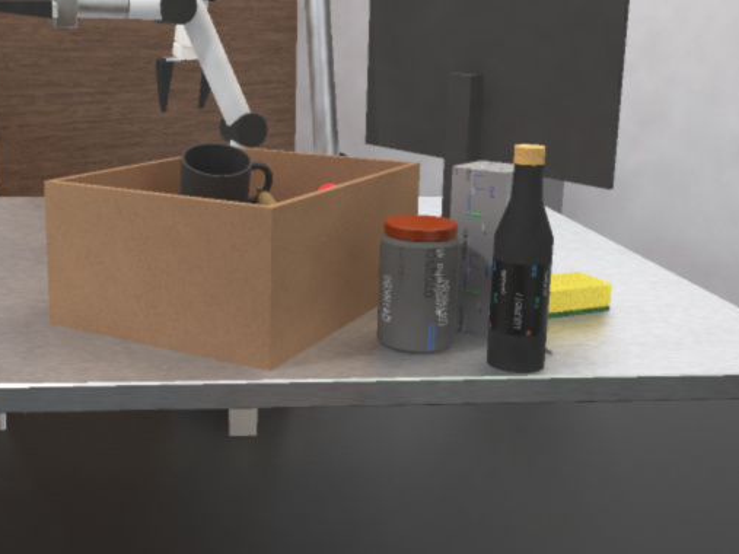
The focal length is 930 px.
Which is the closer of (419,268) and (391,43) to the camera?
(419,268)

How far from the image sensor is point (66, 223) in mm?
1023

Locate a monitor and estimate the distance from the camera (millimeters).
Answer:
[503, 47], 1411 millimeters

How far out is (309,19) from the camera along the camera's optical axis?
1517mm

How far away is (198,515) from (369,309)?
108.7cm

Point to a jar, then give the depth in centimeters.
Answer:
[419, 283], 99.2 centimeters

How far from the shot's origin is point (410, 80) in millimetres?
1604

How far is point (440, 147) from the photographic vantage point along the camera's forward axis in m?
1.560

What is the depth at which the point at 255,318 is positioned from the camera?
0.943m

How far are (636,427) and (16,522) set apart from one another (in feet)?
5.384

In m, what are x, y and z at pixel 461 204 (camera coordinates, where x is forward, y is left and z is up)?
(1.064, -0.104, 0.083)

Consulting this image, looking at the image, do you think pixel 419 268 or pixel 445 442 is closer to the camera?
pixel 419 268

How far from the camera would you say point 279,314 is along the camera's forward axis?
0.951m

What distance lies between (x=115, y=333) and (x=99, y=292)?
49 mm

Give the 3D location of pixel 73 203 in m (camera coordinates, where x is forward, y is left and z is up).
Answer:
(1.012, 0.331, 0.082)

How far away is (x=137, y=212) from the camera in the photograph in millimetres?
977

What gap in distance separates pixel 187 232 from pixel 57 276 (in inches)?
7.77

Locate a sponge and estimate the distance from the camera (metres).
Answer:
(577,295), 1.179 metres

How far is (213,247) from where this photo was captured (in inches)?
37.22
